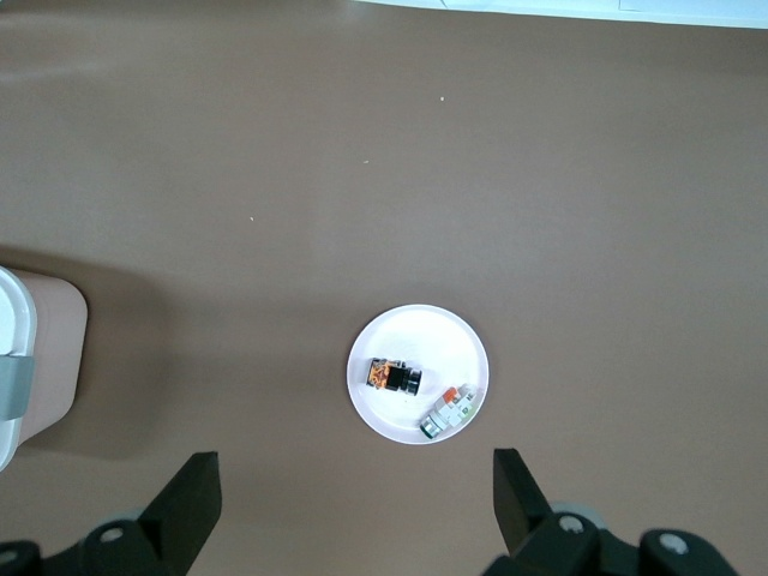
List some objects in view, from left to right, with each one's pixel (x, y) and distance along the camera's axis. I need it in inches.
- white plastic container: [43, 318]; 19.9 in
- white round plate: [433, 340]; 24.2 in

